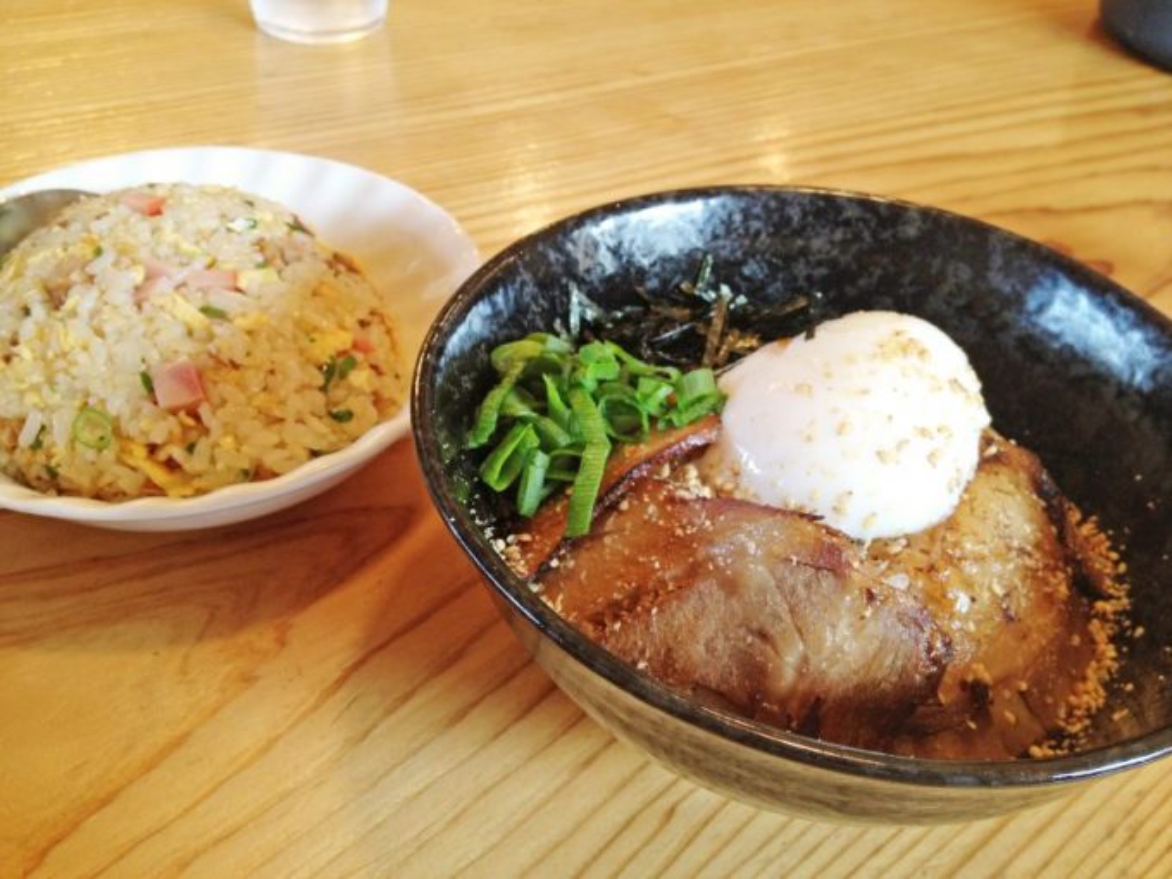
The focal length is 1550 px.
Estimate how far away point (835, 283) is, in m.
0.361
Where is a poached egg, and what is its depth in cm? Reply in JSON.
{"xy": [854, 424], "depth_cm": 31.4}
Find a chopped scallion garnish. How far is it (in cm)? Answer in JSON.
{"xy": [576, 416], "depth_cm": 31.9}
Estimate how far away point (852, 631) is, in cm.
28.9
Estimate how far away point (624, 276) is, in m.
0.351
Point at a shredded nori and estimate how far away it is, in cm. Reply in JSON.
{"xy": [693, 321], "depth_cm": 35.6}
